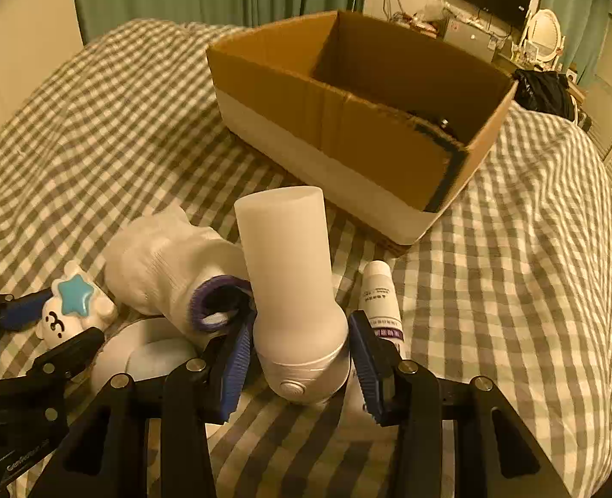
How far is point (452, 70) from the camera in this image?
189mm

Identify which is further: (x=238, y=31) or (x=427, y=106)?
(x=238, y=31)

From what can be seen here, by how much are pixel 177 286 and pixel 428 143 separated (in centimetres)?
12.8

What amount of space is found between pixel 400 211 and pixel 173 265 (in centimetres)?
12.6

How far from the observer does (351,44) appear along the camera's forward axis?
245 millimetres

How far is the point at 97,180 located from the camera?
7.55 inches

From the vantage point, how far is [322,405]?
0.110 m

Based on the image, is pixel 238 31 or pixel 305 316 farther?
pixel 238 31

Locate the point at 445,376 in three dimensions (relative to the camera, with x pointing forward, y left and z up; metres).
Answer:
(0.103, -0.067, -0.061)

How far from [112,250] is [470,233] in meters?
0.255

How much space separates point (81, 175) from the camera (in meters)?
0.185

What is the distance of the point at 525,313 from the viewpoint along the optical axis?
0.115 metres

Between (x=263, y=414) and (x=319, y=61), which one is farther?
(x=319, y=61)

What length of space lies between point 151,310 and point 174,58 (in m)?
0.349

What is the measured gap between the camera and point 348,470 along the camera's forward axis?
7.6 cm

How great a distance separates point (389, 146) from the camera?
0.390ft

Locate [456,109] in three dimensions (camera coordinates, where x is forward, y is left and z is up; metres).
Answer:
(0.217, -0.159, 0.146)
